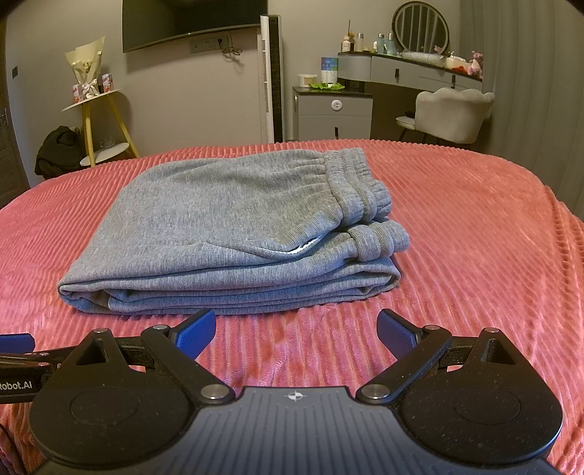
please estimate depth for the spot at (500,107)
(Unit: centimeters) Looks like 105.6 centimeters.
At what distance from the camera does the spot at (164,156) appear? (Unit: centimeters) That's 52.6 centimeters.
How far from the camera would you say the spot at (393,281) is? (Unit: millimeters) It's about 243 millimeters away.
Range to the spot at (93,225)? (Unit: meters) About 0.328 meters.
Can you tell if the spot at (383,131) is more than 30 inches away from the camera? Yes.
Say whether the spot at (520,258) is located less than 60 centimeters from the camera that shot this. Yes.
